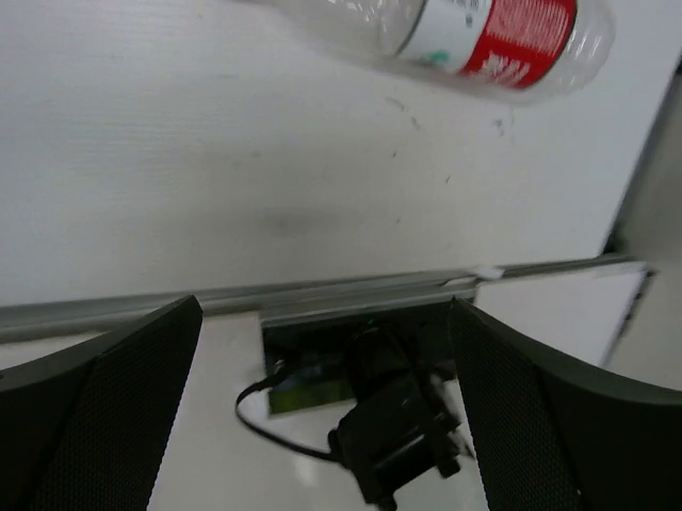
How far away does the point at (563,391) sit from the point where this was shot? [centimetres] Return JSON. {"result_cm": 7.6}
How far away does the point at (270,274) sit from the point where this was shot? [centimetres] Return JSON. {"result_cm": 33.0}
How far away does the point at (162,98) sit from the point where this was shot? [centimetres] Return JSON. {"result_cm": 24.9}
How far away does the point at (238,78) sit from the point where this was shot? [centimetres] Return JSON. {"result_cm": 25.4}
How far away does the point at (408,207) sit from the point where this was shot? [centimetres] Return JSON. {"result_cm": 33.3}
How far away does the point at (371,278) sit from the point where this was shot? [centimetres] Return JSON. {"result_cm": 36.0}
